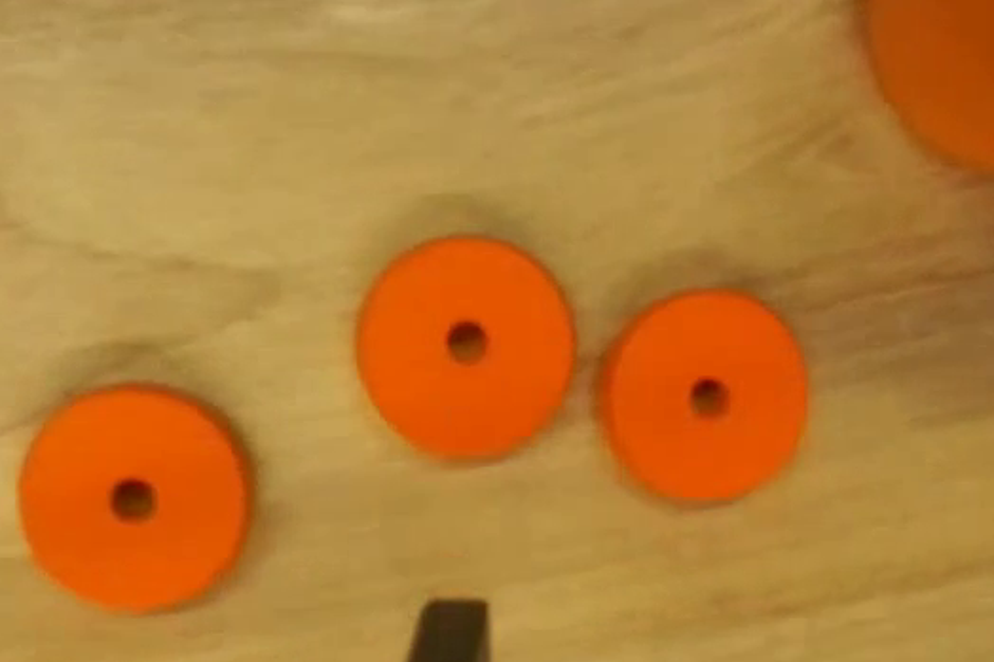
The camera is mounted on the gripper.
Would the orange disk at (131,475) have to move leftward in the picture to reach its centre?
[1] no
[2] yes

1

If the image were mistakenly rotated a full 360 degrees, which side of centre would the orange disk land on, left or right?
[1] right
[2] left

2

